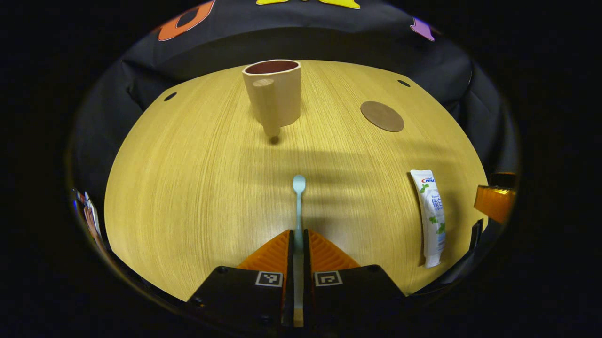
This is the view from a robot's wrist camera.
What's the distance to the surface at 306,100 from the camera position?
About 250 millimeters.

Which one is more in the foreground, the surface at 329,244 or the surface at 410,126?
The surface at 329,244.

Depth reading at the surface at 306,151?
About 194 millimeters.

